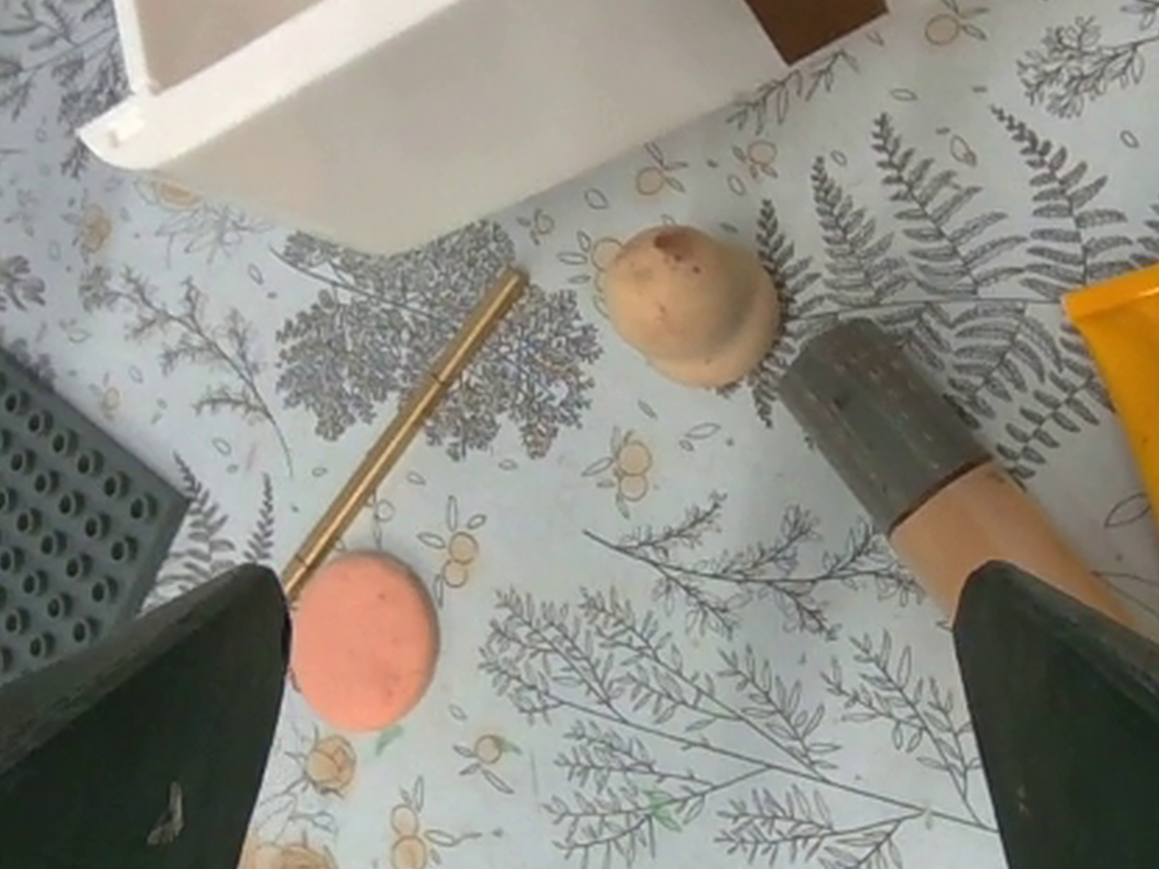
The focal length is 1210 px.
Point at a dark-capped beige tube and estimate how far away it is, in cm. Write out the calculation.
Pixel: (923, 469)
Edge pixels: (893, 544), (993, 459)
Span in pixels = sqrt((993 - 893)^2 + (544 - 459)^2) = 131 px
Real span: about 2.9 cm
Depth = focal length * real span / span in pixels = 1210 * 2.9 / 131 = 26.8 cm
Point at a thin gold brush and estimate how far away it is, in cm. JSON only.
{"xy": [405, 435], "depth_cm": 36.9}
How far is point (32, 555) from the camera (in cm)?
42.9
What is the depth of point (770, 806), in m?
0.307
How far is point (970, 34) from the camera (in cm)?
30.8
